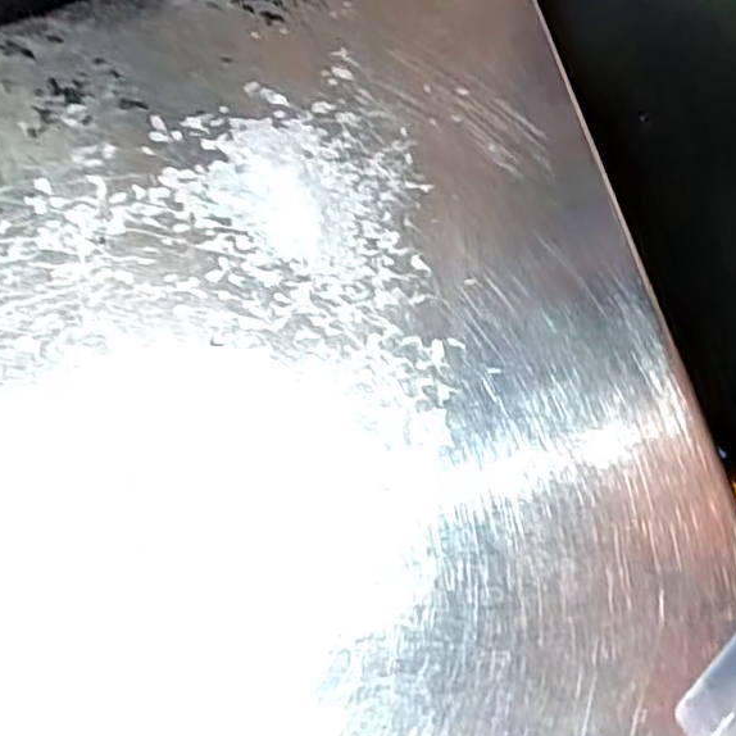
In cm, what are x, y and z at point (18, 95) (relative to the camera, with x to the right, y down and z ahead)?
(-9.9, -7.8, 25.9)

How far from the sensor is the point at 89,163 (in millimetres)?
249

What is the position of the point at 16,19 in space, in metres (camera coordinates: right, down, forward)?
(-0.103, -0.104, 0.269)

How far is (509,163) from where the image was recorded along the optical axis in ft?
0.784

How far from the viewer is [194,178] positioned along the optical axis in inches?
9.65

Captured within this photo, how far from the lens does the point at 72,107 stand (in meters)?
0.256

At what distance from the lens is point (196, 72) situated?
25.8 centimetres

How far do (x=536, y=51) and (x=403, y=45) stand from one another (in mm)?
42

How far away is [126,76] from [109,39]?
0.047 feet

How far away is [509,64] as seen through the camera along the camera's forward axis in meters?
0.254

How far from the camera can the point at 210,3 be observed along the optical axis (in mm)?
267

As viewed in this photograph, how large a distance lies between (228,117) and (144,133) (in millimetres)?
24

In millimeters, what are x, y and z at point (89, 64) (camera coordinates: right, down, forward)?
(-80, -89, 261)

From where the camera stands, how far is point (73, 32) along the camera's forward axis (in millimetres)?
265

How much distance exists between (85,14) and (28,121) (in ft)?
0.128

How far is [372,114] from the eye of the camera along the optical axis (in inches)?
9.76

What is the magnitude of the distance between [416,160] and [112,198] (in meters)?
0.085

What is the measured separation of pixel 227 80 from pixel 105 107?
0.116ft
